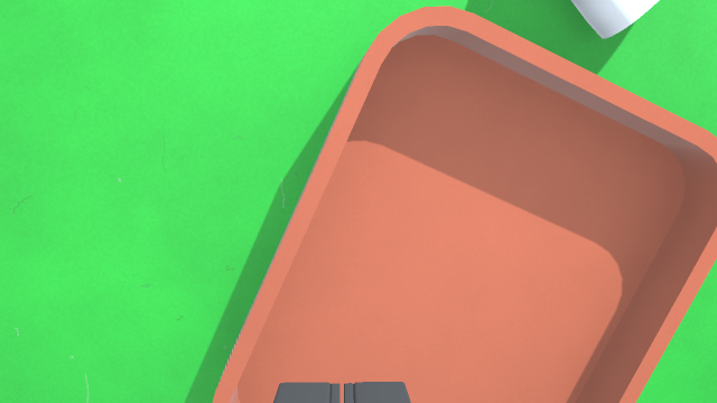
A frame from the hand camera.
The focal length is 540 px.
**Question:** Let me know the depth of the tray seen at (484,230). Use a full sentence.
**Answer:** Relative to the camera, the tray seen at (484,230) sits at a depth of 0.152 m.

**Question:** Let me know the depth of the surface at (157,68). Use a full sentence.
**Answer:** Relative to the camera, the surface at (157,68) sits at a depth of 0.142 m.

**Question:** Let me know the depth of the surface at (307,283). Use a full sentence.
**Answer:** Relative to the camera, the surface at (307,283) sits at a depth of 0.151 m.

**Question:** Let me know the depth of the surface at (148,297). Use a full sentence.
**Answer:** Relative to the camera, the surface at (148,297) sits at a depth of 0.152 m.

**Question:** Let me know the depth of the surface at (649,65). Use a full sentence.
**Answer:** Relative to the camera, the surface at (649,65) sits at a depth of 0.150 m.

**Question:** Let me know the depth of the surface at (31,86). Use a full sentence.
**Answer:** Relative to the camera, the surface at (31,86) sits at a depth of 0.141 m.

